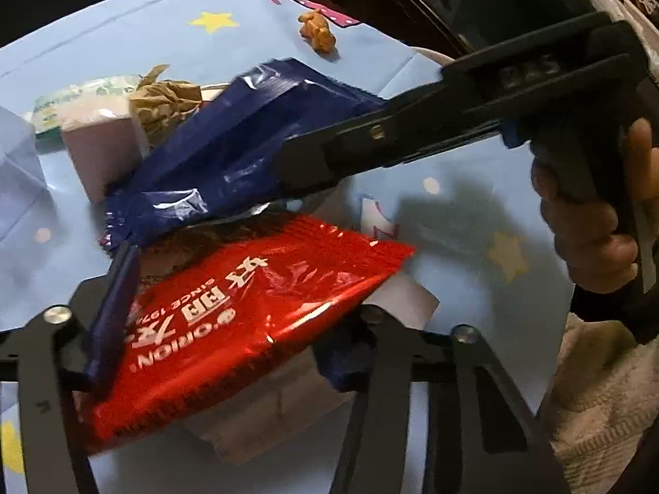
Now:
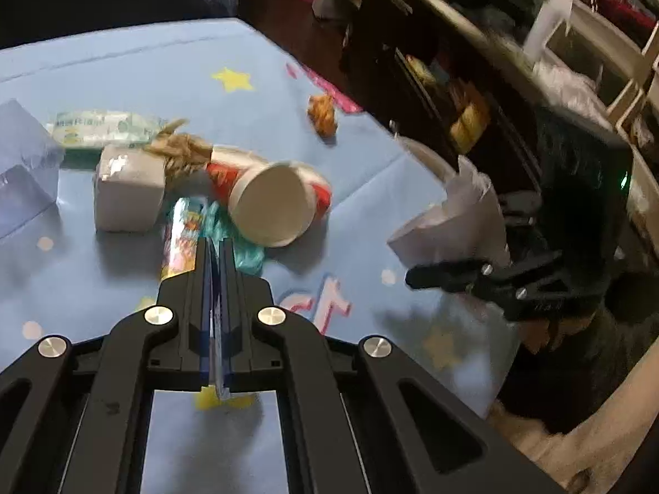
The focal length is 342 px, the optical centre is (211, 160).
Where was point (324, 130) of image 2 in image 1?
[322, 46]
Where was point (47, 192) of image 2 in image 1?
[38, 181]
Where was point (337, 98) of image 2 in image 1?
[328, 14]
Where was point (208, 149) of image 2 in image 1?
[195, 89]
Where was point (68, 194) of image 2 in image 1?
[58, 178]
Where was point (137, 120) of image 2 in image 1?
[116, 82]
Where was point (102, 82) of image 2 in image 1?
[77, 59]
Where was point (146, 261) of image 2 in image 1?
hidden
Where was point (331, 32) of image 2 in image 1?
out of view
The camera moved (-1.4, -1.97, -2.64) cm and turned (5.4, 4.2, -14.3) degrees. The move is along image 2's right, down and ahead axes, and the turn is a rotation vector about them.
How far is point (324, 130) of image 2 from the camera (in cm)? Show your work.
In image 1: (322, 46)
Lens distortion: too large to triangulate
Depth by eye ≈ 31.6 cm
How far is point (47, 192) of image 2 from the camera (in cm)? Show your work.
In image 1: (38, 181)
Lens distortion: too large to triangulate
Depth by eye ≈ 19.2 cm
